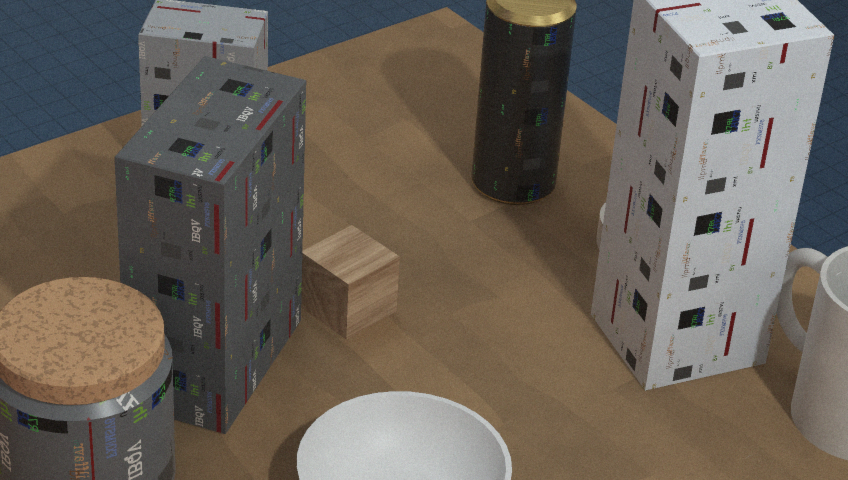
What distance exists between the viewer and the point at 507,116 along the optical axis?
45.46 inches

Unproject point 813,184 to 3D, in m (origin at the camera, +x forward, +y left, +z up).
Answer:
(2.325, -0.467, 0.067)

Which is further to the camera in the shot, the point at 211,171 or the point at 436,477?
the point at 436,477

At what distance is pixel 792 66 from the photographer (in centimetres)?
96.1

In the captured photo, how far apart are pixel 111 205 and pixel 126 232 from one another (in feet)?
0.722

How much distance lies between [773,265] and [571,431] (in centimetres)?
14.1

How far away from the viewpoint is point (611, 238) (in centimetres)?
106.6

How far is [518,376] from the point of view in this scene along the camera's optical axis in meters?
1.065

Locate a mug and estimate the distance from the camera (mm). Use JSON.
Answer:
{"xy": [820, 350], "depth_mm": 1005}

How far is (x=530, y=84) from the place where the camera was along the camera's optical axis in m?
1.139

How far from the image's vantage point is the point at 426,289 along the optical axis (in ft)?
3.684

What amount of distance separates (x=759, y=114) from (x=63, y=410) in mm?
371

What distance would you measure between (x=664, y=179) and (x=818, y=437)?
0.165 m

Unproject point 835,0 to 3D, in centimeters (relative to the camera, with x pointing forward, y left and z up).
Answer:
(269.6, -57.3, 33.3)

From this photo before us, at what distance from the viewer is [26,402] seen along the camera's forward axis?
0.901m

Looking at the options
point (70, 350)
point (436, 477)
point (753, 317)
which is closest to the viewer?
point (70, 350)

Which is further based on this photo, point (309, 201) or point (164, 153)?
point (309, 201)

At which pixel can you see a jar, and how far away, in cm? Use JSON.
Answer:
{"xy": [85, 384], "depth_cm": 89.1}

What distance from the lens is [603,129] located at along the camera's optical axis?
4.170ft
